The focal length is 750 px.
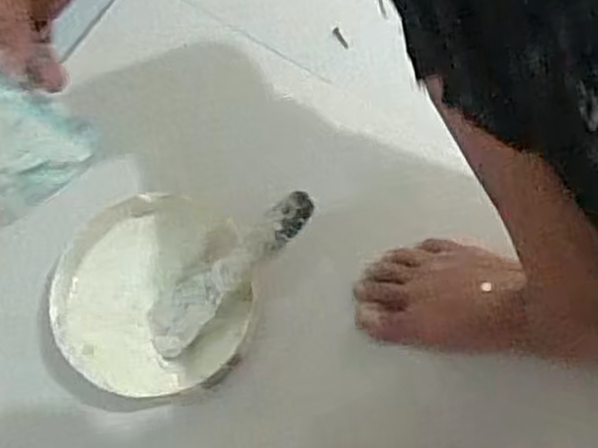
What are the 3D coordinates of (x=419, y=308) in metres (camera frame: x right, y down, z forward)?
(0.108, 0.076, 0.671)

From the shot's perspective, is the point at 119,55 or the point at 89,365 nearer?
the point at 89,365

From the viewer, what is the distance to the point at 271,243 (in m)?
0.63

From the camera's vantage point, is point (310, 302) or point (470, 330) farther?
point (310, 302)

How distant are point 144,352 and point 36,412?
11.8cm

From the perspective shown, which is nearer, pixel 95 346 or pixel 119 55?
pixel 95 346

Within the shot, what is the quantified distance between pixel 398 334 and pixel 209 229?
0.656ft

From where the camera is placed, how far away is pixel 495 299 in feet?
2.10

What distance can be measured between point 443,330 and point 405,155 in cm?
20.2

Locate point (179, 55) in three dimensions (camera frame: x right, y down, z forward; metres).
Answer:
(-0.123, -0.173, 0.769)

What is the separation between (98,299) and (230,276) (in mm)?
127

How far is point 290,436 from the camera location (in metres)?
0.71

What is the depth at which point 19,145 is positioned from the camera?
0.33m

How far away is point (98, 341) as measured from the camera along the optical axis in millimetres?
660

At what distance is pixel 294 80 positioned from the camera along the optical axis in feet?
2.59

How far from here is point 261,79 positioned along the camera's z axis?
785 mm

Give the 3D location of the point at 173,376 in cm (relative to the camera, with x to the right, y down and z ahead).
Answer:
(-11.1, 13.4, 66.0)

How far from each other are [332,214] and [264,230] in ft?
0.56

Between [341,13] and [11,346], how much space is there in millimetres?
462

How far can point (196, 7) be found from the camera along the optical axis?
29.96 inches

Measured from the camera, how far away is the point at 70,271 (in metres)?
0.67
